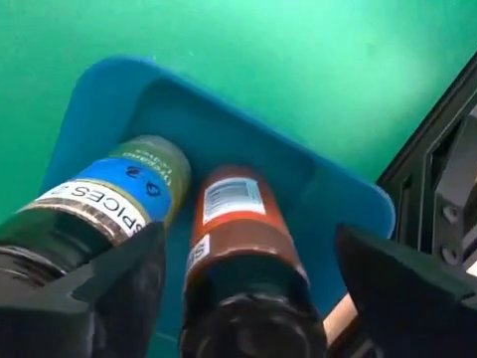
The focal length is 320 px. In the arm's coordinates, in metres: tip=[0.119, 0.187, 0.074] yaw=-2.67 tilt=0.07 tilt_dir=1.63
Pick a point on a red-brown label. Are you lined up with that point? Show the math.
Red-brown label: at (238, 234)
Spot straight below the gripper: (253, 235)
Error right in the picture ~ -0.004 m
Error up in the picture ~ 0.009 m
Picture right, in the arm's axes = (cos(yaw), sin(yaw)) = (cos(-2.67), sin(-2.67)) = (-0.891, -0.454)
Picture up, in the arm's axes = (-sin(yaw), cos(yaw)) = (0.454, -0.891)
Move = error right * picture right + error up * picture up = -0.004 * (-0.891, -0.454) + 0.009 * (0.454, -0.891) = (0.008, -0.006) m
Target = tip + move = (0.119, 0.187) + (0.008, -0.006) = (0.127, 0.181) m
Length of the move = sqrt(0.008**2 + (-0.006)**2) = 0.010 m
Lined up (within 0.02 m)? 0.010 < 0.02, so yes
